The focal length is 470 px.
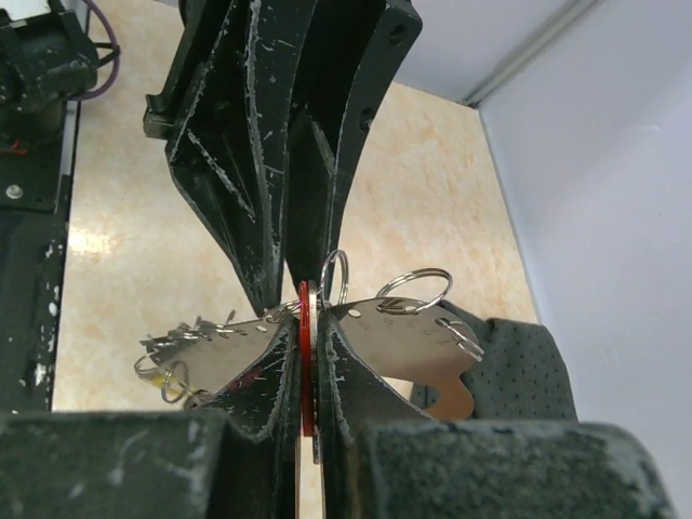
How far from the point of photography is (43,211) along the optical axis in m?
0.45

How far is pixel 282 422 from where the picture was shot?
70 millimetres

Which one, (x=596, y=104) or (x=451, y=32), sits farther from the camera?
(x=451, y=32)

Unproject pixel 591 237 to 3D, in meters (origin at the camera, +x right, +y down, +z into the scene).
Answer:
(0.394, -0.036, 0.765)

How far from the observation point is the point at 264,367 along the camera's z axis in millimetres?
99

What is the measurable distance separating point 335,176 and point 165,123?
74mm

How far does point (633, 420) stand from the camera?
0.69 meters

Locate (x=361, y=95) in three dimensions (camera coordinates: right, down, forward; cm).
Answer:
(0.6, -6.3, 18.2)

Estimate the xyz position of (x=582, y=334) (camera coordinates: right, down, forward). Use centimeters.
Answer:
(37.9, 12.1, 76.4)

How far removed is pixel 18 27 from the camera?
35.1 cm

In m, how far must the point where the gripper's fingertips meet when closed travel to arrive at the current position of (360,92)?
0.09

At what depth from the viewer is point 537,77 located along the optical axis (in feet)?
2.87

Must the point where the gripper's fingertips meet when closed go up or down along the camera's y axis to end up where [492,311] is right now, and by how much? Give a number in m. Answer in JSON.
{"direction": "down", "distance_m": 0.061}

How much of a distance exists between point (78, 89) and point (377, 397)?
437mm

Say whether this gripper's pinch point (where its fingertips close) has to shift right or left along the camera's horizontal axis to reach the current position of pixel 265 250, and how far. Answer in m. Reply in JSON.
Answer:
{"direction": "left", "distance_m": 0.019}

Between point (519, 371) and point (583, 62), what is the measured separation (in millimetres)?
535

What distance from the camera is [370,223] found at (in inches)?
26.72

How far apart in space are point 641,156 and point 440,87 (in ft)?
1.30

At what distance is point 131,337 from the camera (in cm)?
45.0

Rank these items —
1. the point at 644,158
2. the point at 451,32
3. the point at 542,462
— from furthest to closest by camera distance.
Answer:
1. the point at 451,32
2. the point at 644,158
3. the point at 542,462

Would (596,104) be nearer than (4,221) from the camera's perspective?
No

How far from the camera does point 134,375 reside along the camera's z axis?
43.9 cm

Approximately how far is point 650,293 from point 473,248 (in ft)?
0.84

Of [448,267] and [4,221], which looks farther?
[448,267]

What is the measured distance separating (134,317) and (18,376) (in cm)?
10.9

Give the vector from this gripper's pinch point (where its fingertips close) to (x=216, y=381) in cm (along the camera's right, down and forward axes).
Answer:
(-4.3, 2.9, 4.3)

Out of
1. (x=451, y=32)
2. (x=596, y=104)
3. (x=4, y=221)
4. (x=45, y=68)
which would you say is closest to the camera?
(x=45, y=68)
